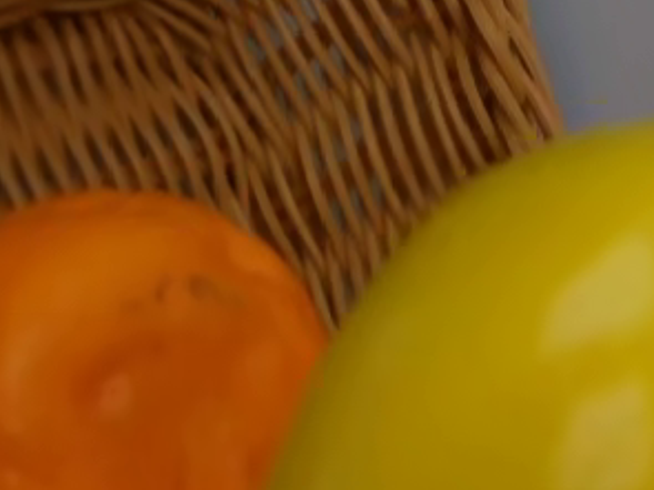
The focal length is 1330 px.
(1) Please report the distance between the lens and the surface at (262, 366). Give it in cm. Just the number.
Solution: 19.9
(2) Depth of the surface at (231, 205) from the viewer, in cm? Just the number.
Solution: 26.8
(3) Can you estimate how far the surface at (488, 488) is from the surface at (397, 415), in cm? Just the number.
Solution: 0.8
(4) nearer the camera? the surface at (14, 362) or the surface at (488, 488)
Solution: surface at (488, 488)
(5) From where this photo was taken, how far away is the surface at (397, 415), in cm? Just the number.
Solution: 8.6
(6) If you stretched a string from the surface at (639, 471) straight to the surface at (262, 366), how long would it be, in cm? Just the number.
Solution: 12.0
